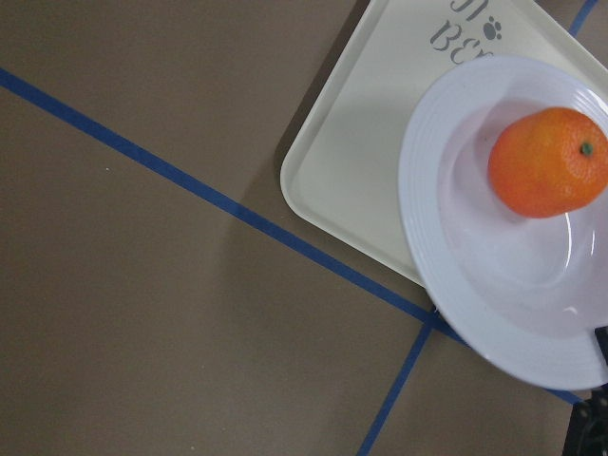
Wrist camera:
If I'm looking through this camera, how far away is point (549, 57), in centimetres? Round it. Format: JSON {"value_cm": 41}
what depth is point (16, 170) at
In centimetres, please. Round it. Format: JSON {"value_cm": 29}
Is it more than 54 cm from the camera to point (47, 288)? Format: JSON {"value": false}
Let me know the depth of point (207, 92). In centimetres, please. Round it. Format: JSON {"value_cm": 32}
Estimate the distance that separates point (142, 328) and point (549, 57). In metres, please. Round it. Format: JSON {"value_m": 0.42}
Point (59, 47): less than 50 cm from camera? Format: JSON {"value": true}
